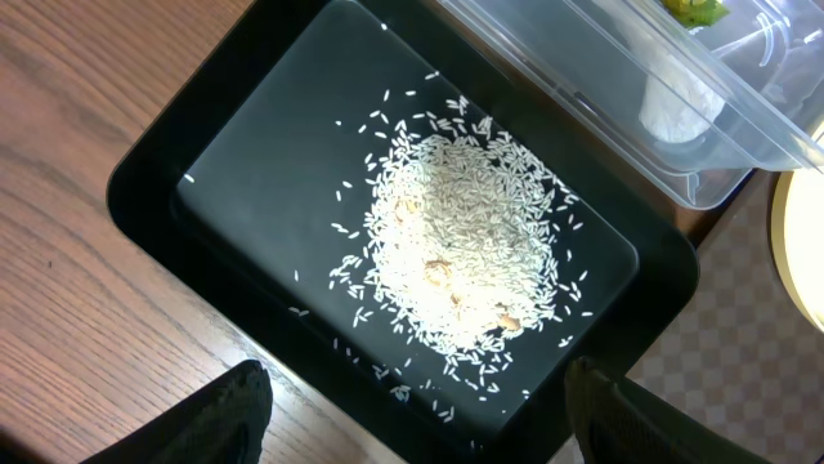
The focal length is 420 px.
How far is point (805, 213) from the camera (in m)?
0.251
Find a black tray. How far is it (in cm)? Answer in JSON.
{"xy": [233, 227], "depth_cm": 24.8}
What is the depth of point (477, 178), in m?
0.249
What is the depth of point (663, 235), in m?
0.230
